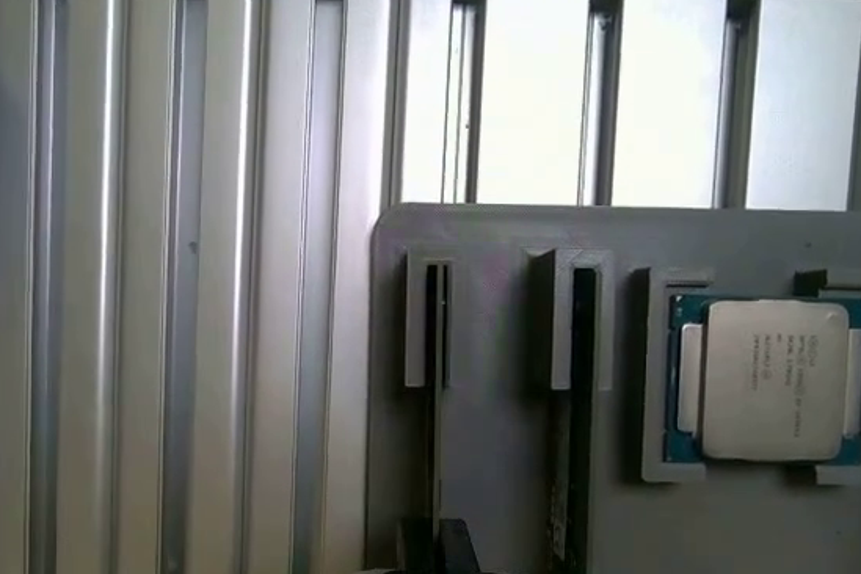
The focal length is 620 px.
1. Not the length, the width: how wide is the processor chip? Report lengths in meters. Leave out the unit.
0.038
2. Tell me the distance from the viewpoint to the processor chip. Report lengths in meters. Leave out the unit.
0.159
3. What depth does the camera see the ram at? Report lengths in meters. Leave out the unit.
0.153
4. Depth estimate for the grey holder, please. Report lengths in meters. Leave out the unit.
0.176
